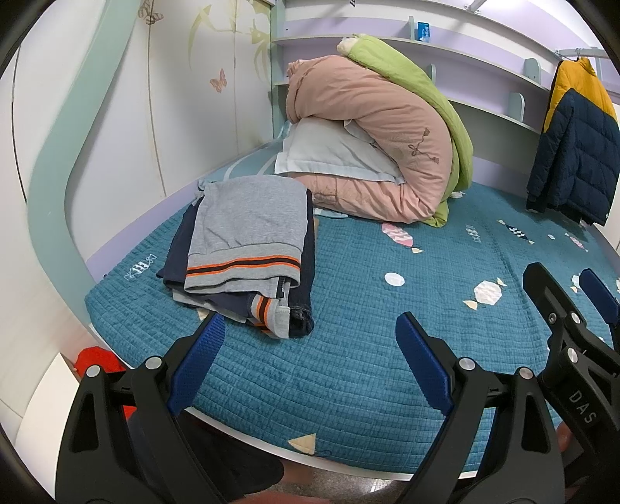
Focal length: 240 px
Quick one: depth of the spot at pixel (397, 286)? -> Roughly 440mm
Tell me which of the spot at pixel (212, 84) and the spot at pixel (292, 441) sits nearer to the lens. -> The spot at pixel (292, 441)
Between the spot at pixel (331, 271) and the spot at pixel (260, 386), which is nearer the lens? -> The spot at pixel (260, 386)
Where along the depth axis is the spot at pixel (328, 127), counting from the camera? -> Roughly 602mm
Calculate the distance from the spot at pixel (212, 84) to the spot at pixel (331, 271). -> Roughly 722mm
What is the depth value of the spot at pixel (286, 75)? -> Roughly 947mm
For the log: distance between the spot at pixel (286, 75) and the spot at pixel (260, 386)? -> Roughly 1256mm
